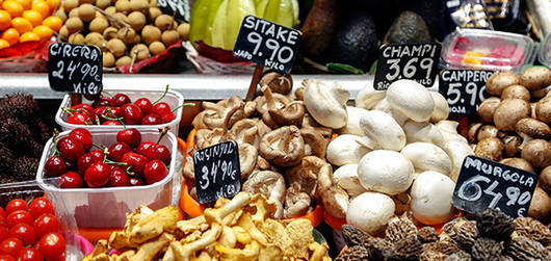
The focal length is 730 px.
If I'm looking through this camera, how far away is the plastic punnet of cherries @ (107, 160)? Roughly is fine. ~85 cm
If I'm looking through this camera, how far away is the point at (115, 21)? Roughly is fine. ~123 cm
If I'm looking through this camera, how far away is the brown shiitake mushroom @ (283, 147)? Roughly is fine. ~91 cm
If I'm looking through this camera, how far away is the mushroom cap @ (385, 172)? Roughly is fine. ~84 cm
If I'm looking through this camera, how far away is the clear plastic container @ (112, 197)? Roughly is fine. ~84 cm
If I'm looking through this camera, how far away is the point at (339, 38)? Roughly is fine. ~122 cm
